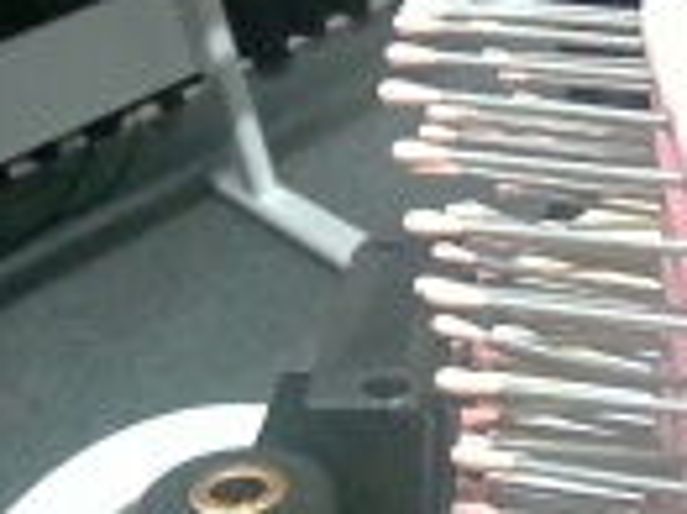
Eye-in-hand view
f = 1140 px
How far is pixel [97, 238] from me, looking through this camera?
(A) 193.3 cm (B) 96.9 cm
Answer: (A)
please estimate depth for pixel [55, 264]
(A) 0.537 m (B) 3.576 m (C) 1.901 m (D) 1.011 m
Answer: (C)
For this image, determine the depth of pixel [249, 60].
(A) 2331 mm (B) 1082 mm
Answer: (A)
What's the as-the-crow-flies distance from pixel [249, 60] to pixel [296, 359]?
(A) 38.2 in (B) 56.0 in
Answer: (A)
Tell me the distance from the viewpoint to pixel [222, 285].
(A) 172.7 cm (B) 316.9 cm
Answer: (A)
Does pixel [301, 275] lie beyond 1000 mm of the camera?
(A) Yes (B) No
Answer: (A)
